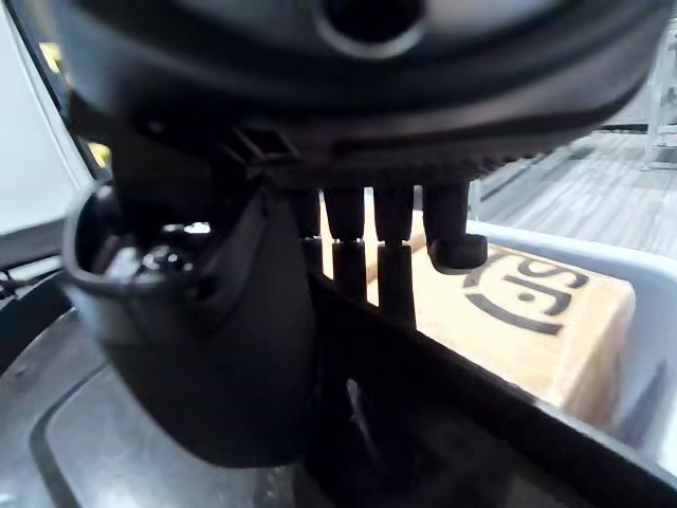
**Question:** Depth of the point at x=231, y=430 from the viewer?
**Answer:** It's roughly 0.064 m from the lens.

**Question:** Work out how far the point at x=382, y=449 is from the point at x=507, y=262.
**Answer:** Roughly 0.145 m.

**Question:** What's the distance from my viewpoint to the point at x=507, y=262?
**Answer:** Somewhere near 0.187 m.

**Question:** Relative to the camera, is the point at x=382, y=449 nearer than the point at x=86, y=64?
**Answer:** nope

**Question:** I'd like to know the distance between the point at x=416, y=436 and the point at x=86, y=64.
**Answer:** That's roughly 0.095 m.

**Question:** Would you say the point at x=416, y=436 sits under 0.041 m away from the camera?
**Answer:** nope

